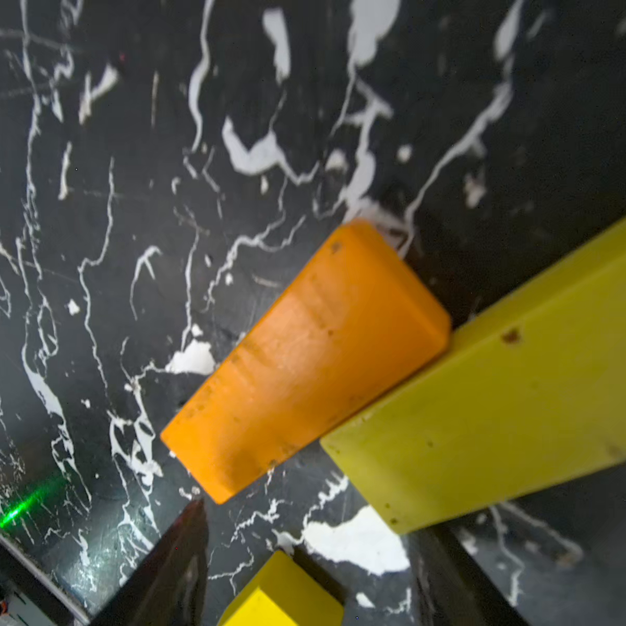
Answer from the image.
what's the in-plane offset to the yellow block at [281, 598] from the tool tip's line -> 1.0 cm left, then 4.1 cm down
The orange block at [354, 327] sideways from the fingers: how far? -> 0.8 cm right
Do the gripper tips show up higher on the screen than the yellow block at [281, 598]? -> yes
